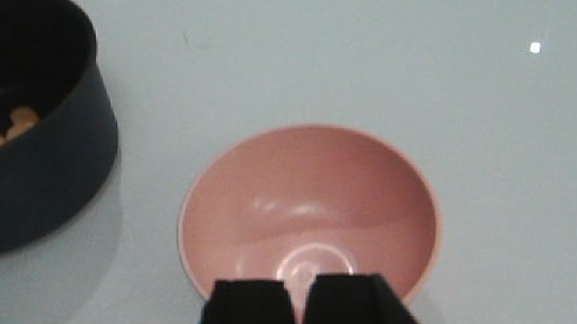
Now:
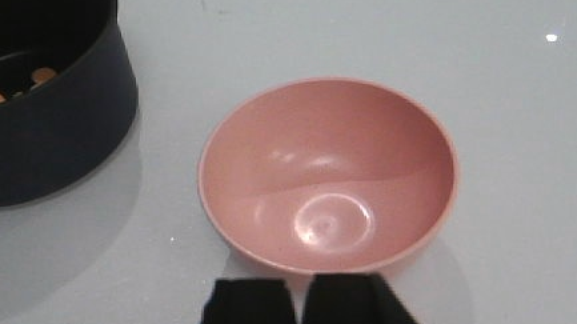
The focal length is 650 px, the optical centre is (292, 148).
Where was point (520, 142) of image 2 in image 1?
[503, 183]
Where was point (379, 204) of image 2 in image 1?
[362, 254]
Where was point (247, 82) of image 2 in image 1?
[228, 121]
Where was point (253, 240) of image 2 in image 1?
hidden
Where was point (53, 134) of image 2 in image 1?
[30, 186]
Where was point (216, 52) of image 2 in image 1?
[197, 89]
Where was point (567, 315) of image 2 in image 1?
out of view
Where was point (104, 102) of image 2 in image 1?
[82, 149]
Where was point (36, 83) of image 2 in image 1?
[15, 125]
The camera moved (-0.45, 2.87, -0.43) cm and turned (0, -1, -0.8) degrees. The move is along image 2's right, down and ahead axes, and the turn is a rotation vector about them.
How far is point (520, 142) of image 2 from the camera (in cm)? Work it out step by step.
Same point in image 1: (503, 183)
Lens distortion: small
Without the rotation = (503, 183) rotated by (0, 1, 0.8) degrees = (515, 186)
Shift in y = 186 - 142 = 44 px
Pixels from centre = 186 - 148 = 38 px
Depth = (focal length * move down - pixels from centre * move ahead) / shift = (650 * 2.87 - 38 * (-0.43)) / 44 = (1865.5 - (-16.34)) / 44 = 1881.84 / 44 = 42.8 cm
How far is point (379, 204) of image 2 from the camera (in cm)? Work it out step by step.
Same point in image 1: (362, 254)
Lens distortion: small
Without the rotation = (362, 254) rotated by (0, 1, 0.8) degrees = (372, 255)
Shift in y = 255 - 204 = 51 px
Pixels from centre = 255 - 148 = 107 px
Depth = (focal length * move down - pixels from centre * move ahead) / shift = (650 * 2.87 - 107 * (-0.43)) / 51 = (1865.5 - (-46.01)) / 51 = 1911.51 / 51 = 37.5 cm
